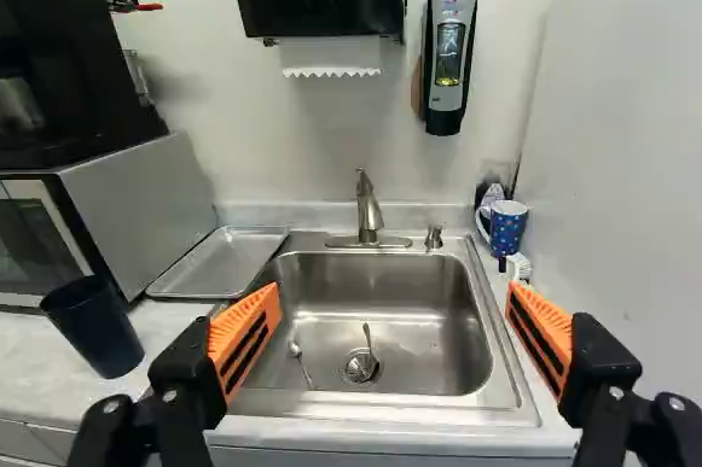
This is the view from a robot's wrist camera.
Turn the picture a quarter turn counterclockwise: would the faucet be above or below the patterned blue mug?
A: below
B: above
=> A
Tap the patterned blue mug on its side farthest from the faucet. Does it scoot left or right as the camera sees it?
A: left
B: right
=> A
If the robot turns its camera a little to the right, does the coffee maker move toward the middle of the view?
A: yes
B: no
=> B
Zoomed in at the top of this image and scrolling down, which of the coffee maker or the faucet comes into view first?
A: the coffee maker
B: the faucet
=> A
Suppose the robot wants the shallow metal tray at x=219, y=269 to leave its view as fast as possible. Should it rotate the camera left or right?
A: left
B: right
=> B
